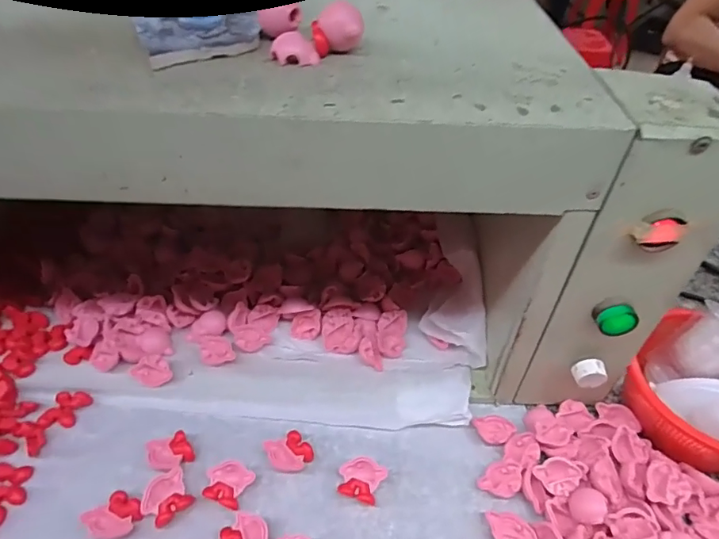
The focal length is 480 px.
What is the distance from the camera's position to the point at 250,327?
47.9cm

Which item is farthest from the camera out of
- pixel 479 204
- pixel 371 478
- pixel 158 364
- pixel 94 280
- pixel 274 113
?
pixel 94 280

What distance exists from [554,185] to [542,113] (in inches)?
1.70

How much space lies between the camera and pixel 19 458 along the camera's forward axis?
406 millimetres

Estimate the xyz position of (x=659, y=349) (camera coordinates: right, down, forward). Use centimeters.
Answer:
(29.5, 7.8, 46.9)

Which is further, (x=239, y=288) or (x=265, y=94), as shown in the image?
(x=239, y=288)

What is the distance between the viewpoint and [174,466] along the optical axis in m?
0.389

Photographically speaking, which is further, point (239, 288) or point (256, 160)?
point (239, 288)

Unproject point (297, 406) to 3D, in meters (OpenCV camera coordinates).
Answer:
(-0.058, 0.128, 0.446)

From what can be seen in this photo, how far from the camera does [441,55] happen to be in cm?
31.7

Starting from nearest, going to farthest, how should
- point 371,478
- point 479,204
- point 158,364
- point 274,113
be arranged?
point 274,113
point 479,204
point 371,478
point 158,364

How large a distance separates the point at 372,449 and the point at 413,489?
0.047 meters

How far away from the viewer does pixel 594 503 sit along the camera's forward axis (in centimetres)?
36.7

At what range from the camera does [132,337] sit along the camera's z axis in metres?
0.463

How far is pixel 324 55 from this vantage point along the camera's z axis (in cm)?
30.6

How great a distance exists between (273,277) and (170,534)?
0.250 meters

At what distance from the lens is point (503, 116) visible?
0.264 metres

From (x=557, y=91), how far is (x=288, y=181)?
0.558ft

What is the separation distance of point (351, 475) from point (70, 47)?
37.7 centimetres

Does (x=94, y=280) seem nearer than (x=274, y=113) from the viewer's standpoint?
No

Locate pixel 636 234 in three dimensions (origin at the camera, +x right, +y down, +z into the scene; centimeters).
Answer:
(17.6, -2.3, 30.3)

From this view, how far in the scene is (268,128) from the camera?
26.3 cm

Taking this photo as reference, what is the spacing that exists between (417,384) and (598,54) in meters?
1.645
